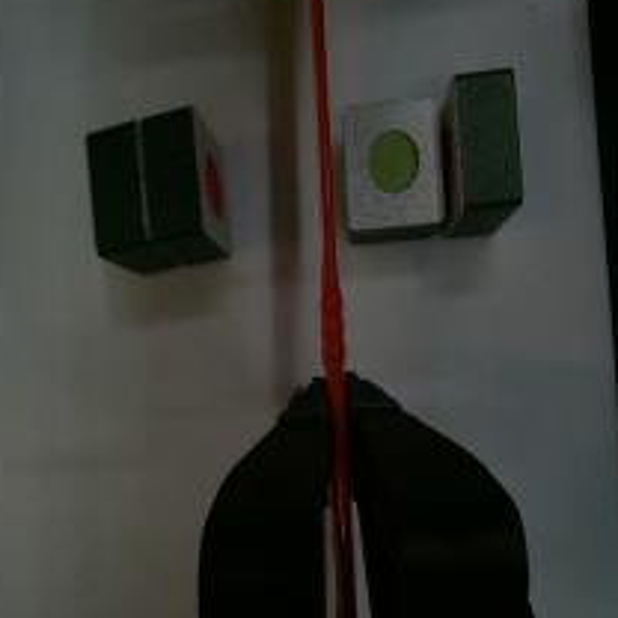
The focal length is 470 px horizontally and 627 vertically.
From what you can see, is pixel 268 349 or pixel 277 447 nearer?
pixel 277 447

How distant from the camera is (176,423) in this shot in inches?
7.91

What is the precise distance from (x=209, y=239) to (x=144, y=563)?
110 millimetres

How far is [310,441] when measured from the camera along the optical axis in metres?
0.096

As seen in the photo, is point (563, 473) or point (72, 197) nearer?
point (563, 473)

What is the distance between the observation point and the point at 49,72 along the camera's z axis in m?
0.221

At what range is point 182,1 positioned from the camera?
217 mm

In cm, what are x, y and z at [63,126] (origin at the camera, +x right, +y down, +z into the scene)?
(-11.3, -6.3, 21.8)

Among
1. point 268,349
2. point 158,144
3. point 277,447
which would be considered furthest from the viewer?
point 268,349

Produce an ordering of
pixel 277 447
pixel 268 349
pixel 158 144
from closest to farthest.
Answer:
pixel 277 447, pixel 158 144, pixel 268 349

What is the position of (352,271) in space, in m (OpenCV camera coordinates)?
(0.018, -0.012, 0.199)

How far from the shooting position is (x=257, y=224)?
205 mm

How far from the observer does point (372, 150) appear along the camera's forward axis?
0.566 feet

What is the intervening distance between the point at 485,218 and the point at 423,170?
0.027m

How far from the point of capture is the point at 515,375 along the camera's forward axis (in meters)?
0.188

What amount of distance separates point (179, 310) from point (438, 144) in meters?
0.119

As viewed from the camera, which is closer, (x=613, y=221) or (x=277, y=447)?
(x=277, y=447)

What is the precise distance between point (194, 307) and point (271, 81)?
0.082m

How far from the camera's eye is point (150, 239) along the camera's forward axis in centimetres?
16.5

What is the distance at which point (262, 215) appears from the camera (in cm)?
20.5

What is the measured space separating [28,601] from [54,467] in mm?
45

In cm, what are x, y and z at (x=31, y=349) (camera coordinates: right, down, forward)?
(-12.6, 1.4, 21.1)

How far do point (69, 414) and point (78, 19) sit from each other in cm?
13.8
